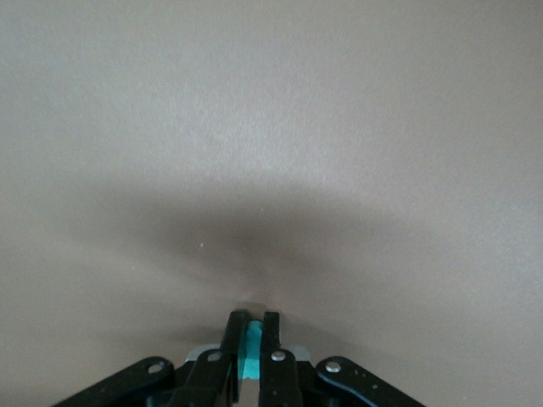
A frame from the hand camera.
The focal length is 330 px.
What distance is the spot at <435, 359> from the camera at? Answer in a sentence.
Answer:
It's roughly 16.8 cm from the lens.
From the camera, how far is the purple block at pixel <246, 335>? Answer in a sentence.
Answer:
This photo doesn't show any purple block.
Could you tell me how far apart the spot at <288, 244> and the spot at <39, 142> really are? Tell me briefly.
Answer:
Close to 12.5 cm.
